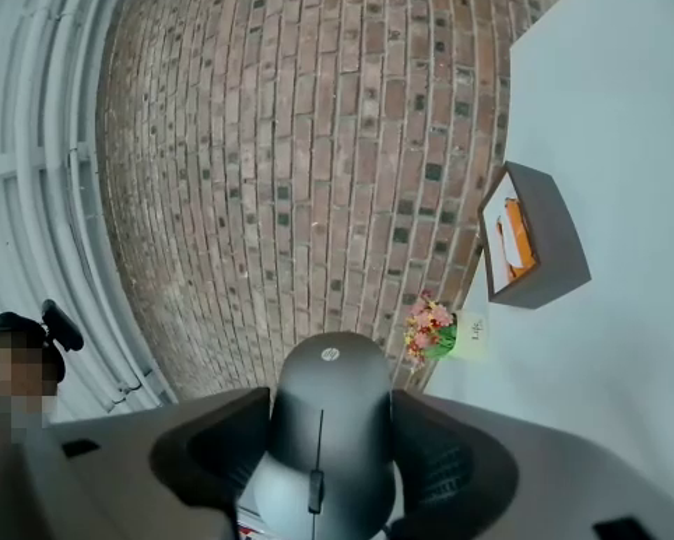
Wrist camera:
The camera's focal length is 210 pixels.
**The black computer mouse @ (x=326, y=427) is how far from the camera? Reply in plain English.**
The distance between the lens and the black computer mouse @ (x=326, y=427) is 69mm.

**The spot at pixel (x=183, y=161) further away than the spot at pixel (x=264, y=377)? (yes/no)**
no

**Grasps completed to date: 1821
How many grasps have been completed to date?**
A total of 1821 grasps have been completed to date.

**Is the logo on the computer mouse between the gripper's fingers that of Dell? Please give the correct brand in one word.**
HP

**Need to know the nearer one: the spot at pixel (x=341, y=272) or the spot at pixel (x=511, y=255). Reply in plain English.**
Out of the spot at pixel (x=341, y=272) and the spot at pixel (x=511, y=255), closest to the camera is the spot at pixel (x=511, y=255).

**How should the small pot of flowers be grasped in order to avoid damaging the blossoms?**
Gently, by the pot.

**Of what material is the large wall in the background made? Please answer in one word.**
Brick

